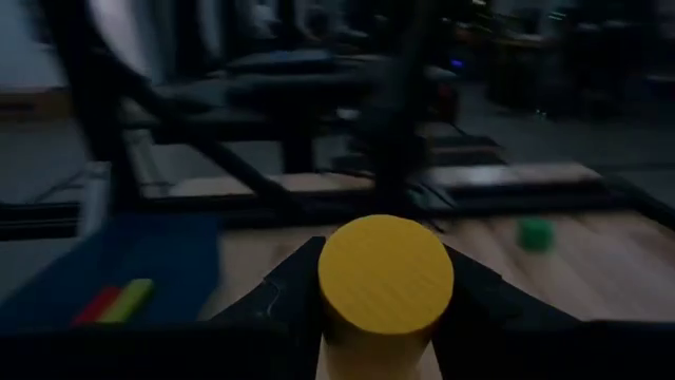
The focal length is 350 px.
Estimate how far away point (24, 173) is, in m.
2.693
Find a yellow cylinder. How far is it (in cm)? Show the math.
Position in the image: (385, 265)
Edges: (324, 297), (449, 297)
Size in pixels = 449 − 324 = 125 px
Real size ≈ 2.6 cm
Depth = focal length × real size / size in pixels = 350 × 2.6 / 125 = 7.3 cm
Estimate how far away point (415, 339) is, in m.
0.071
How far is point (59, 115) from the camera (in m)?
4.082
